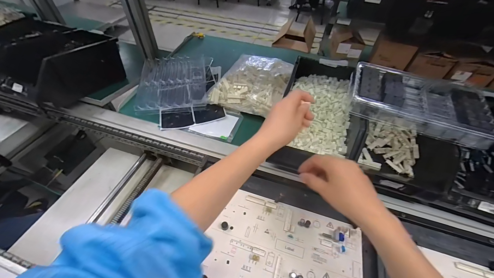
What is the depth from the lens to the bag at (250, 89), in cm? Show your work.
Edges: (218, 80), (282, 97)
Physical span across the line of sight ≈ 17.7 cm
Span in pixels = √((282 - 218)² + (97 - 80)²) = 66 px
Focal length ≈ 210 px
Distance from the camera = focal length · physical span / span in pixels = 210 · 17.7 / 66 = 56.3 cm
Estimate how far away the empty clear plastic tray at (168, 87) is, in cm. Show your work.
Edges: (138, 85), (207, 81)
Physical span across the line of sight ≈ 19.2 cm
Span in pixels = √((207 - 138)² + (85 - 81)²) = 69 px
Distance from the camera = focal length · physical span / span in pixels = 210 · 19.2 / 69 = 58.4 cm
